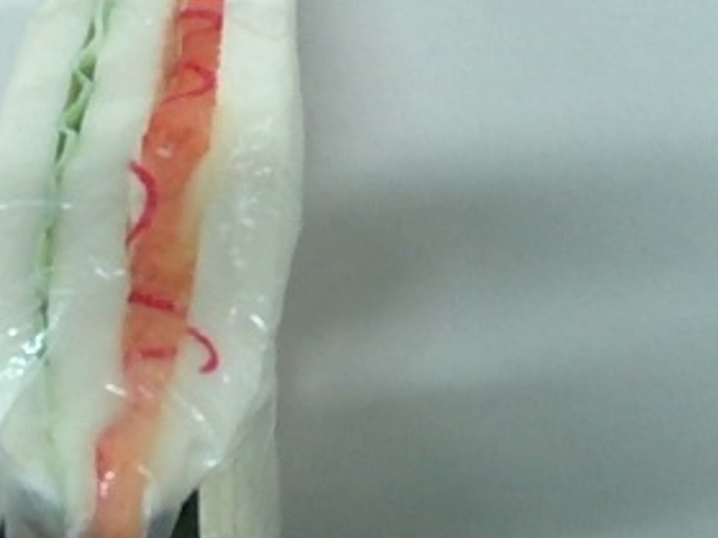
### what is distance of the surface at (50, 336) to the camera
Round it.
~13 cm.

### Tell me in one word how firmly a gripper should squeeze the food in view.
Gently

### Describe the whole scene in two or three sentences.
A sandwich in clear plastic wrap fills the left side of the view, with white bread, a thin green layer and an orange-red filling with thin red strands. The rest of the view is a plain grey surface with soft shadows.

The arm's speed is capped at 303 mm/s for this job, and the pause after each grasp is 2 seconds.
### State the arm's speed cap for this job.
The arm's speed is capped at 303 mm/s.

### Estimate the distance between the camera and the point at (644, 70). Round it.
~24 cm.

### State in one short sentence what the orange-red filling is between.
The orange-red filling is between two layers of white bread.

